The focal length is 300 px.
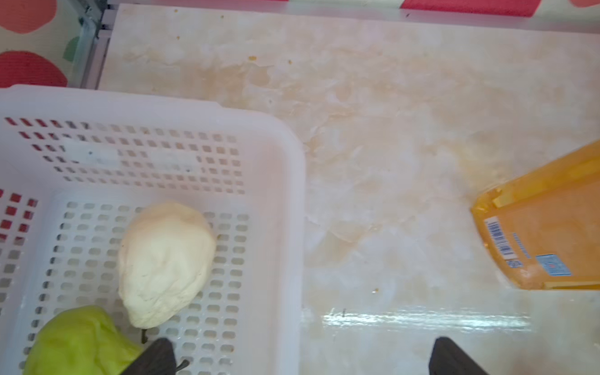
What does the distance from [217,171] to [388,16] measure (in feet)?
0.99

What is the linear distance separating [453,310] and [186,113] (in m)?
0.28

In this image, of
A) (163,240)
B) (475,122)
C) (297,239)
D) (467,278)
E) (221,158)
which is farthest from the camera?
(475,122)

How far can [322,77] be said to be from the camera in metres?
0.34

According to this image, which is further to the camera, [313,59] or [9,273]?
[313,59]

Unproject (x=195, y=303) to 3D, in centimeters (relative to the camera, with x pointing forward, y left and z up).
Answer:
(27.1, 9.1, -9.5)

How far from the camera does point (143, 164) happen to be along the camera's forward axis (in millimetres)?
250

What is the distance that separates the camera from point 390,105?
1.108 ft

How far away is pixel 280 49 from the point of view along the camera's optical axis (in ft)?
1.15

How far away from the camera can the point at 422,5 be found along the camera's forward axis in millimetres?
398

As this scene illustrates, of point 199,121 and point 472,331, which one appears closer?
point 199,121

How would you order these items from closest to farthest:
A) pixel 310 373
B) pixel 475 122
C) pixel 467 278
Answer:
pixel 310 373, pixel 467 278, pixel 475 122

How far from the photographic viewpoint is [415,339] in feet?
0.90

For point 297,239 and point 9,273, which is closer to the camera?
point 297,239

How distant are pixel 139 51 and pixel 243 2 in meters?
0.14

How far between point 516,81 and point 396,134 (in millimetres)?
169

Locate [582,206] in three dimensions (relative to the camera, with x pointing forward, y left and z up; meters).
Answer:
(0.191, -0.180, -0.011)

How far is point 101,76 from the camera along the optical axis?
1.096 feet

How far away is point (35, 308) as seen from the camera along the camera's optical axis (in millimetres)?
258

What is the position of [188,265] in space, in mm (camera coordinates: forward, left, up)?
(219, 80, -52)

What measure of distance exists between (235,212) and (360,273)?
0.13 meters

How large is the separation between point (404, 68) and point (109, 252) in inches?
13.92

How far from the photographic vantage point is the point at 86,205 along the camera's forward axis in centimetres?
28.3
